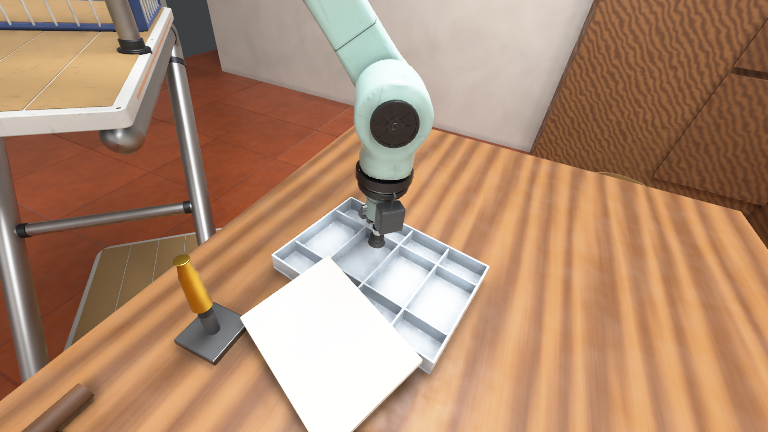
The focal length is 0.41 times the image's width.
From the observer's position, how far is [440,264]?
1.625ft

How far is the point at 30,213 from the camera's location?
1.58 m

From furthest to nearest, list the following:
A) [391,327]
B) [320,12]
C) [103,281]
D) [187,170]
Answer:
1. [103,281]
2. [187,170]
3. [391,327]
4. [320,12]

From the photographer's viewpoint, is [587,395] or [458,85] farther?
[458,85]

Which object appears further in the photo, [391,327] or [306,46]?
[306,46]

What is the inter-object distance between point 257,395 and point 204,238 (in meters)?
0.68

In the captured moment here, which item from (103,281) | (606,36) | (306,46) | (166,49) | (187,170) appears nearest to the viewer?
(166,49)

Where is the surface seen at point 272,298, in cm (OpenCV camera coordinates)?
(-13.8, 10.2, 40.5)

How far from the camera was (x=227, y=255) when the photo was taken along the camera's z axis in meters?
0.49

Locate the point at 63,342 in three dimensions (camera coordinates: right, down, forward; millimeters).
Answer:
(-1111, 439, 1133)

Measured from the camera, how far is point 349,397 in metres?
0.33

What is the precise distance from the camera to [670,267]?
1.829 feet

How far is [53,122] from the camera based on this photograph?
1.290 feet

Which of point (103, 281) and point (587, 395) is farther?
point (103, 281)

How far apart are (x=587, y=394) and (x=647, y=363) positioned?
0.11 meters

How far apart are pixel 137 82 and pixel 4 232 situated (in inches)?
25.48

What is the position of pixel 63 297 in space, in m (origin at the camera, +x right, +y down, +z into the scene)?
(-1.238, 0.315, 1.262)

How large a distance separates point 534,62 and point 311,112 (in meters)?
1.73

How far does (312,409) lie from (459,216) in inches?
15.92

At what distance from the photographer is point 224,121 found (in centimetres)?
249.2

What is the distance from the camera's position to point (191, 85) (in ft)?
9.74

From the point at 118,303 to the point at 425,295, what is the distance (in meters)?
1.17

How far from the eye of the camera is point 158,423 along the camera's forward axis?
1.053 ft
